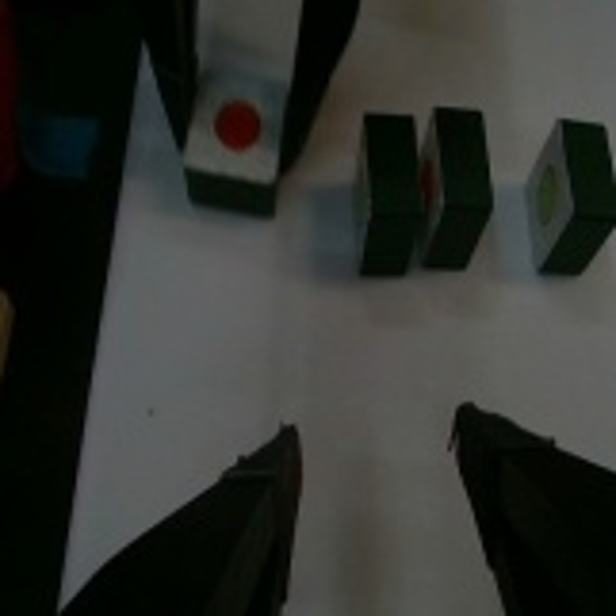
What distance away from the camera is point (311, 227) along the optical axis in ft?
0.775

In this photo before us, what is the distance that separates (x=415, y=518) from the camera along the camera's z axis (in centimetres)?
19.9

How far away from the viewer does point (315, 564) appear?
0.194 meters

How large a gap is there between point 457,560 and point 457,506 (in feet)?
0.046

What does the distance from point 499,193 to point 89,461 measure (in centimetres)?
17.6

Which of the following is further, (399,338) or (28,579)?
(399,338)

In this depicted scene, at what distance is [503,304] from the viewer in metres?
0.228

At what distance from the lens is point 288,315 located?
0.733 ft

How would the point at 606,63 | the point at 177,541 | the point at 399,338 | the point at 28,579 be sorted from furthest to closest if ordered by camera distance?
the point at 606,63, the point at 399,338, the point at 28,579, the point at 177,541

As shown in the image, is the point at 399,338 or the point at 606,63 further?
the point at 606,63

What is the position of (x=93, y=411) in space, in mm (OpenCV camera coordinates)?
(-73, 27, 210)

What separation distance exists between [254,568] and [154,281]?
0.467 ft

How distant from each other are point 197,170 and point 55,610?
122 millimetres

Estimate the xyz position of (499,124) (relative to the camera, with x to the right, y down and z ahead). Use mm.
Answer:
(84, -61, 257)

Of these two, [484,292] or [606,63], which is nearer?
[484,292]

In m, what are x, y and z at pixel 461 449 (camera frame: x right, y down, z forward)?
(0.037, 0.026, 0.140)

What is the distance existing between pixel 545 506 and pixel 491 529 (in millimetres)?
32

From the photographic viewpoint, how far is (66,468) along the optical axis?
8.04 inches

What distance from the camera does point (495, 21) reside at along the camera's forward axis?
0.908 ft

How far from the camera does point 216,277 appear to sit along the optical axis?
228mm

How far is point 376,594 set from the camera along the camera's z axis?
0.626 feet

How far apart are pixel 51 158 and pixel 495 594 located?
0.683ft

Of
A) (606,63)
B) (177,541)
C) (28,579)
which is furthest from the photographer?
(606,63)
